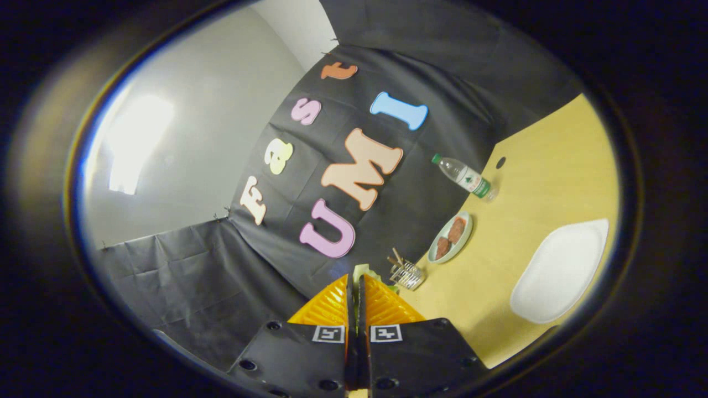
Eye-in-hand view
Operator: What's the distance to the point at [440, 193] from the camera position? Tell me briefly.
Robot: Roughly 79.7 centimeters from the viewpoint.
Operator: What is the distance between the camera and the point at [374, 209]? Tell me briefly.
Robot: Estimated at 91.3 centimeters.
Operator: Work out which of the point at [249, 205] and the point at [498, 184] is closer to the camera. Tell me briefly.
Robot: The point at [498, 184] sits closer.
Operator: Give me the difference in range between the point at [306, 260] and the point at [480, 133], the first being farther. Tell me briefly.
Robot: The point at [306, 260] sits 39.1 centimeters further back.
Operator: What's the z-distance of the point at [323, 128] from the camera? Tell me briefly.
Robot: 95.8 centimeters from the camera.
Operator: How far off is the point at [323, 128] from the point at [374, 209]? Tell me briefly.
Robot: I get 61.4 centimeters.
